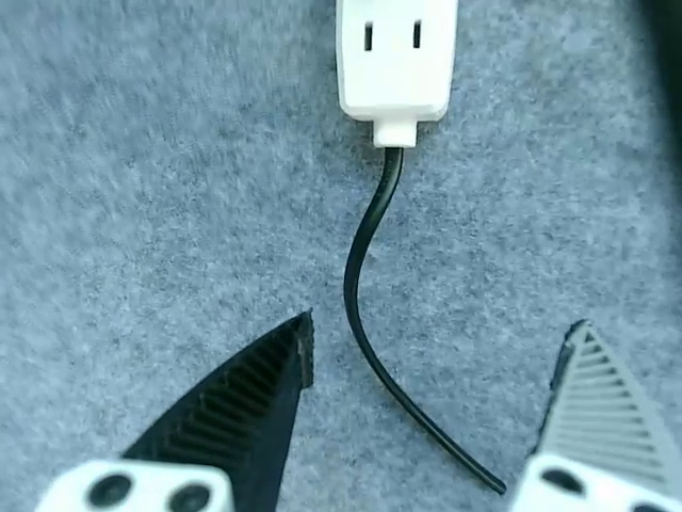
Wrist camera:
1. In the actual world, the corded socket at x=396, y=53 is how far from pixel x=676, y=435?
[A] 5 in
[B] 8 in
[A]
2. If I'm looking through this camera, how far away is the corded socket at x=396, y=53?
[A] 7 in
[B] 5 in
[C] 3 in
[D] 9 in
[B]
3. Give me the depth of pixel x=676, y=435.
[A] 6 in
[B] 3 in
[A]
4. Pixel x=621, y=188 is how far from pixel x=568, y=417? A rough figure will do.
3 in
